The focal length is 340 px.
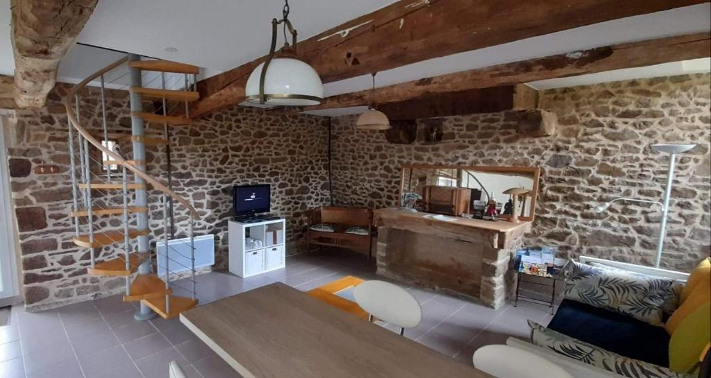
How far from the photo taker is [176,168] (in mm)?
4090

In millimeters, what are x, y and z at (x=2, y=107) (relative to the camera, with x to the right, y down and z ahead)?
(-3276, -754, 3123)

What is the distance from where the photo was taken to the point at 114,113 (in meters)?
3.62

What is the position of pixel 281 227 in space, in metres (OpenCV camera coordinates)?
(-1.04, 0.55, 4.74)

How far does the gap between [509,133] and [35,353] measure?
15.7 ft

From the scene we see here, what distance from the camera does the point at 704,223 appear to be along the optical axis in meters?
0.46

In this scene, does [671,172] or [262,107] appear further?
[262,107]

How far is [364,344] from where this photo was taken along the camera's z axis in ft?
5.25

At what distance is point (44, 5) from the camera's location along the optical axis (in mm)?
1244

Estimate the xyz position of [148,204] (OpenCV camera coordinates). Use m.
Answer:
(-2.39, 0.18, 3.89)

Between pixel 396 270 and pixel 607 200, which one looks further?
pixel 396 270

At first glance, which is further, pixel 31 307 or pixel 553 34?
pixel 31 307

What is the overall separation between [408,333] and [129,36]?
122 inches

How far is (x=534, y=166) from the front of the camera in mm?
3566

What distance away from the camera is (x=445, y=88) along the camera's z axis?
2979 mm

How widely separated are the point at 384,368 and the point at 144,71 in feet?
12.8

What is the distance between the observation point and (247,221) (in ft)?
14.5

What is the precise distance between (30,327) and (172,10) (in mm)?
3217

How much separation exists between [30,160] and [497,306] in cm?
486

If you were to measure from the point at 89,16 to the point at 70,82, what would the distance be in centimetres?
272

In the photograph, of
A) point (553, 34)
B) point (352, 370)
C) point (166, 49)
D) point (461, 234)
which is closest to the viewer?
point (352, 370)

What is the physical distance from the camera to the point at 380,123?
3.12 m

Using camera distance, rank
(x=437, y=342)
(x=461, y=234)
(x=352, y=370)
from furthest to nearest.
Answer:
(x=461, y=234) > (x=437, y=342) > (x=352, y=370)
